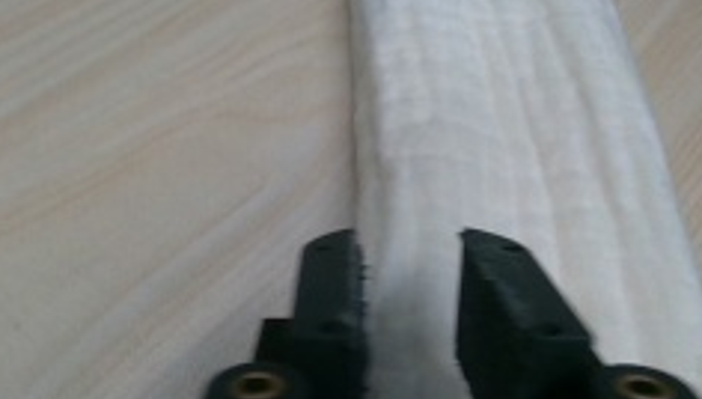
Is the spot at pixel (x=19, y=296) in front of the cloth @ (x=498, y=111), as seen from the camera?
Yes.
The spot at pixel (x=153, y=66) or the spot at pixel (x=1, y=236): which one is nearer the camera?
The spot at pixel (x=1, y=236) is closer to the camera.
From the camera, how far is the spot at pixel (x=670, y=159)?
The camera is 169mm from the spot at pixel (x=670, y=159).
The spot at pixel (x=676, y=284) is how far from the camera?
The spot at pixel (x=676, y=284) sits about 148mm away.
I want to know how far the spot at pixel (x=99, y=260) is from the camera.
142mm or so.
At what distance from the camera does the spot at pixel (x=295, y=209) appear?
It's roughly 153mm from the lens.
